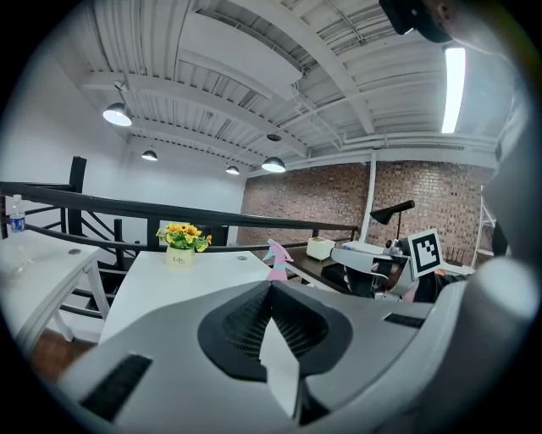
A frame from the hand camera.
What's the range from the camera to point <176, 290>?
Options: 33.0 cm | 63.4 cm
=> 33.0 cm
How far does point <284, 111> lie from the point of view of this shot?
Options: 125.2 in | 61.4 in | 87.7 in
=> 87.7 in
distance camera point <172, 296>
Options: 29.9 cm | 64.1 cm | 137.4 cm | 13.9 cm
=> 29.9 cm
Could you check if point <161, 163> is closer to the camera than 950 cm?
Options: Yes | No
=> Yes
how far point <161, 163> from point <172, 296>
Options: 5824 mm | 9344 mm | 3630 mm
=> 5824 mm
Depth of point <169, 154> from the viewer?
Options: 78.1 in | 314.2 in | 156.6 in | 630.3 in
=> 156.6 in
